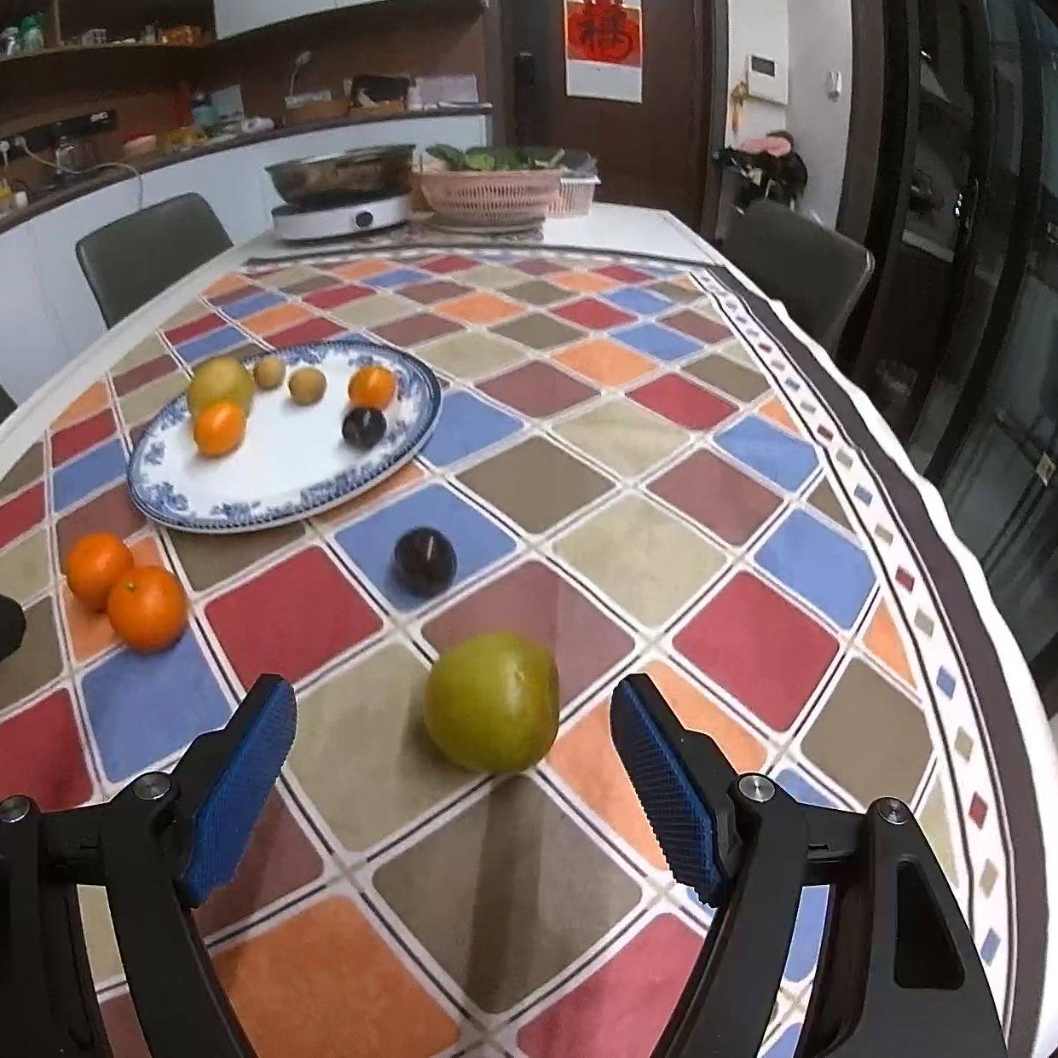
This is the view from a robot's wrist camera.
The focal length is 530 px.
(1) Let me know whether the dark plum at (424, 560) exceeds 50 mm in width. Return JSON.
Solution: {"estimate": false}
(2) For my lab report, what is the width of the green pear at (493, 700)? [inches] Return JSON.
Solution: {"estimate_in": 2}
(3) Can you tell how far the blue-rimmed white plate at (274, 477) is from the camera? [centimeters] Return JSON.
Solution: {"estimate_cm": 30}
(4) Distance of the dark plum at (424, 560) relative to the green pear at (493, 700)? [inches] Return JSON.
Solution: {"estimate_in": 3}
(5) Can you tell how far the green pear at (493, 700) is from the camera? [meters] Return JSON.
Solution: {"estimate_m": 0.15}
